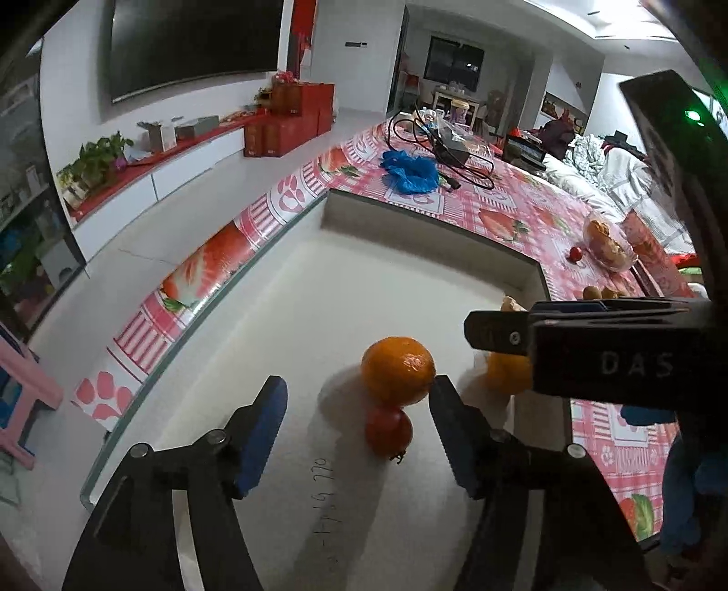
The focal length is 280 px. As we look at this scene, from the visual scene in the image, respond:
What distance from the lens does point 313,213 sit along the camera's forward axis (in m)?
0.222

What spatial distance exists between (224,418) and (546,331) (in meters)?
0.144

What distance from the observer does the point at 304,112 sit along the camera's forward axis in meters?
1.915

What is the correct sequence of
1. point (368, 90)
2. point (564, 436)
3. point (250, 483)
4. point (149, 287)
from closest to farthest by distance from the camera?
point (250, 483), point (564, 436), point (149, 287), point (368, 90)

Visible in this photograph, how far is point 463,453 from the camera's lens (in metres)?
0.073

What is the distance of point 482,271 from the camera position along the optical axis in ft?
0.756

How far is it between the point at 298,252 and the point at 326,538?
19.6 cm

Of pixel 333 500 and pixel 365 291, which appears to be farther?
pixel 365 291

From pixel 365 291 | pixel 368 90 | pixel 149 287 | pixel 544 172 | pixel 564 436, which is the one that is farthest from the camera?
pixel 368 90

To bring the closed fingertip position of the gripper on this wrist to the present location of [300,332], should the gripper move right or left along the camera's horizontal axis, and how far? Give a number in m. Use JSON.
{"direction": "left", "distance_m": 0.034}

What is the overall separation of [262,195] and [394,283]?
0.134 metres

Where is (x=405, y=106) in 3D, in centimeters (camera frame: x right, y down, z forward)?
(93.2, -392.0, 425.8)

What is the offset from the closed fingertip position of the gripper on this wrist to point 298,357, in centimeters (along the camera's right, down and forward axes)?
(-3.4, -0.8, 2.8)

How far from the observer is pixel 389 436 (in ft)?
0.381

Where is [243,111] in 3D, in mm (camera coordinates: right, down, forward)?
(-1013, -1780, 1884)

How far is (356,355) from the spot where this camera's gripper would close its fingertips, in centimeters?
3.5

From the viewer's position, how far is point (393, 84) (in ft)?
11.708

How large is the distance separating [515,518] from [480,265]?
21.7 centimetres

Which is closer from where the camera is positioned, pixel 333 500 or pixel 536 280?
pixel 333 500

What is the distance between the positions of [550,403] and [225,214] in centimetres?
143.9

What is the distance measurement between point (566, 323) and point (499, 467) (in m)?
0.044

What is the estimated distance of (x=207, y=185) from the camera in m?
1.416

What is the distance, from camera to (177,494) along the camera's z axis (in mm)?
91

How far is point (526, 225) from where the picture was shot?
0.341 m

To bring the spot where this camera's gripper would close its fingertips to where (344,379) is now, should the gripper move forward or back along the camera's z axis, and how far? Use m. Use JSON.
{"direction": "forward", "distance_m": 0.022}

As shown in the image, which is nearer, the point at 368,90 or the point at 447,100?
the point at 368,90

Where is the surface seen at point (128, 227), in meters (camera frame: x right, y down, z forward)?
(-1.197, -0.432, 1.051)
